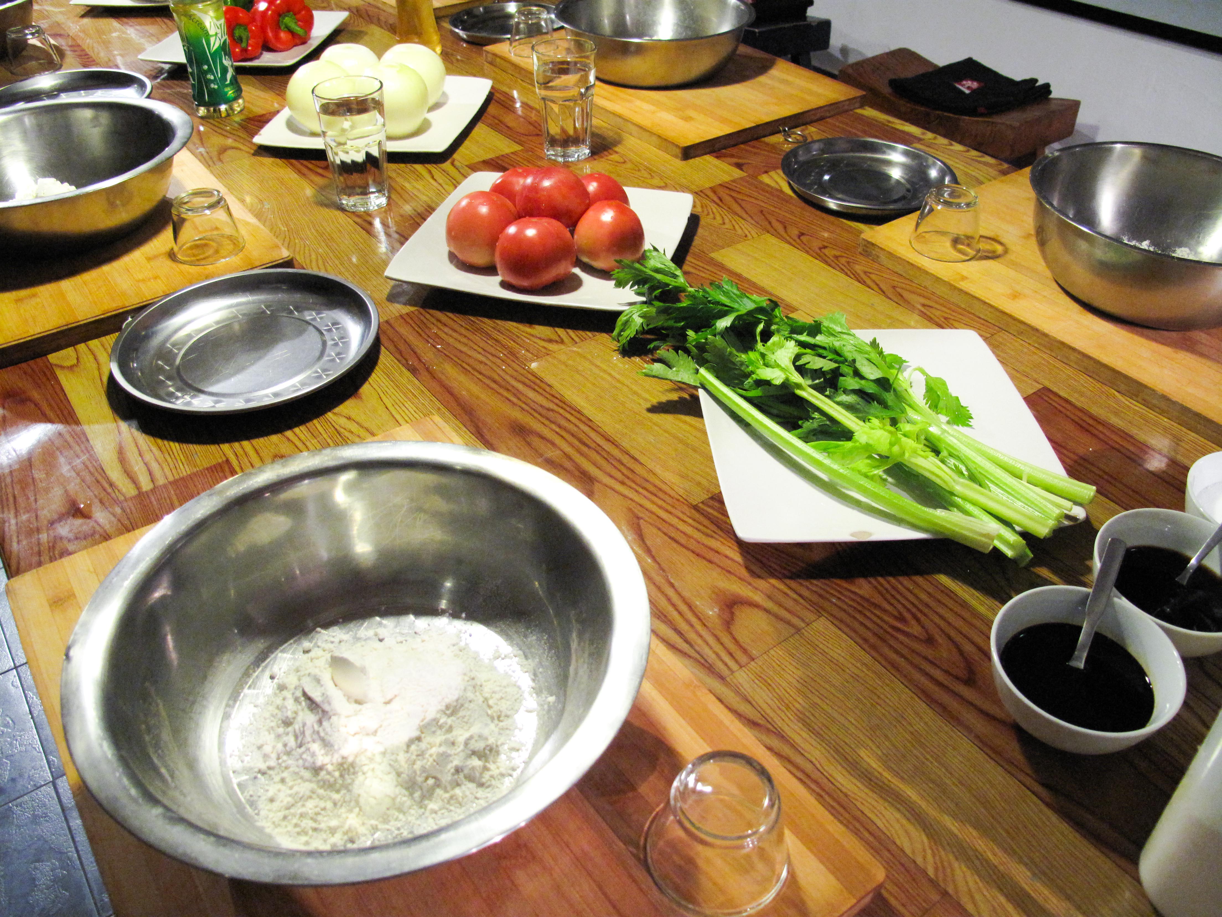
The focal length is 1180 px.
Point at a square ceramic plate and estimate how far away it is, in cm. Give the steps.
Position in the image: (832, 517)
Edges: (727, 505), (1013, 385)
Apparent size = sqrt((1013 - 727)^2 + (505 - 385)^2) = 310 px
Physical size: about 20.4 cm
Distance from the camera = focal length * physical size / apparent size = 1180 * 20.4 / 310 = 77.7 cm
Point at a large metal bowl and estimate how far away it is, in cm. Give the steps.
Position in the image: (320, 580)
Edges: (66, 712), (628, 555)
Apparent size = sqrt((628 - 66)^2 + (712 - 555)^2) = 584 px
Physical size: about 31.0 cm
Distance from the camera = focal length * physical size / apparent size = 1180 * 31.0 / 584 = 62.6 cm
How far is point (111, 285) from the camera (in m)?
0.99
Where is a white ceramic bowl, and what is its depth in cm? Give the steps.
Position in the image: (1113, 627)
Edges: (994, 625), (1182, 703)
Apparent size = sqrt((1182 - 994)^2 + (703 - 625)^2) = 204 px
Physical size: about 10.9 cm
Distance from the camera = focal length * physical size / apparent size = 1180 * 10.9 / 204 = 63.0 cm
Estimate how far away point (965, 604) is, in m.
0.72
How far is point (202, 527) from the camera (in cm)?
62.6
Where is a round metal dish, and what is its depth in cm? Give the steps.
Position in the image: (245, 341)
Edges: (110, 368), (377, 314)
Apparent size = sqrt((377 - 110)^2 + (368 - 314)^2) = 272 px
Physical size: about 21.2 cm
Distance from the camera = focal length * physical size / apparent size = 1180 * 21.2 / 272 = 92.0 cm
